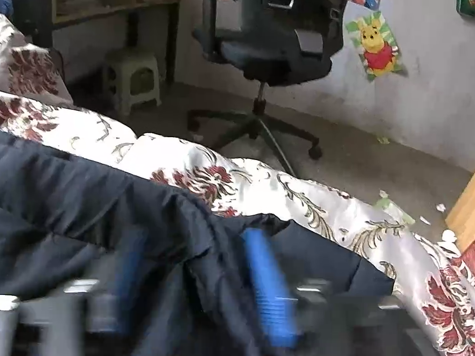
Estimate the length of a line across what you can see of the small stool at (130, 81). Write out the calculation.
Real size ≈ 31.4 cm
Endpoints: (103, 85), (159, 78)
Size in pixels = √((159 - 103)² + (85 - 78)²) = 56 px
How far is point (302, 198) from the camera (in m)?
0.348
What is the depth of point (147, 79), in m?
1.491
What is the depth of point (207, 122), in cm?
146.8
